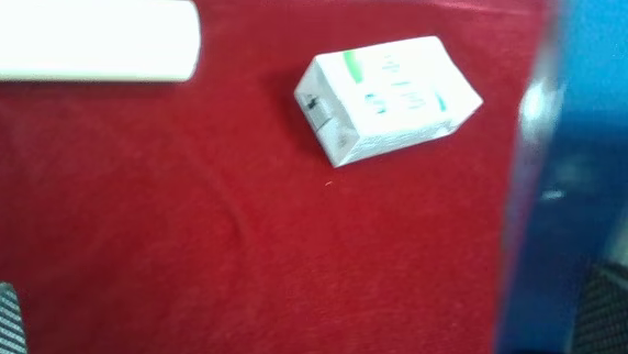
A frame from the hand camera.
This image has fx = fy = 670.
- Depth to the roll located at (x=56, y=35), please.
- 37.5 centimeters
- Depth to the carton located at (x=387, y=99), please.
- 43.7 centimeters
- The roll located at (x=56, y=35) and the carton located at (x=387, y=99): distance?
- 20.6 centimeters
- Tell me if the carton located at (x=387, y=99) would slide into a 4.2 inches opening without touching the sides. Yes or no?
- yes
